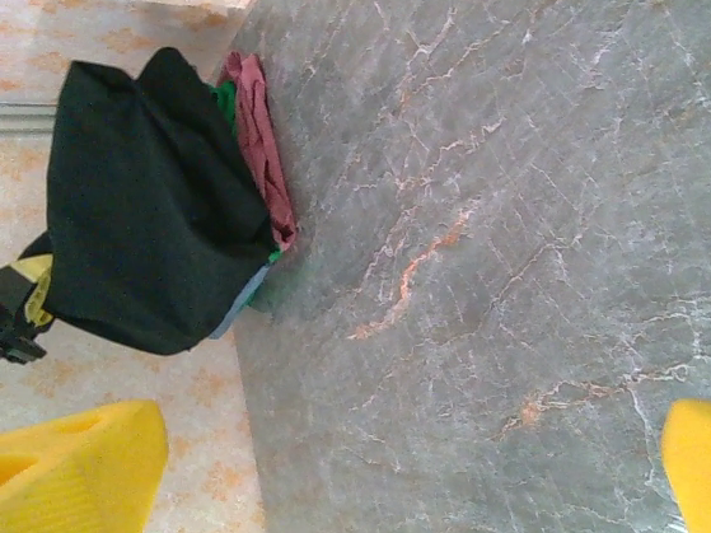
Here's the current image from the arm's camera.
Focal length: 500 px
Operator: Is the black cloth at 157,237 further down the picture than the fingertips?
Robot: no
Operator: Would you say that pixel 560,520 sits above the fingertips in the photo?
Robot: no
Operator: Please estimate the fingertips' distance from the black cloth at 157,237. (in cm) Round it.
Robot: 41 centimetres
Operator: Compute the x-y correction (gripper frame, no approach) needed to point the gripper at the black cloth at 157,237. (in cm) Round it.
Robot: left: 23 centimetres; down: 12 centimetres
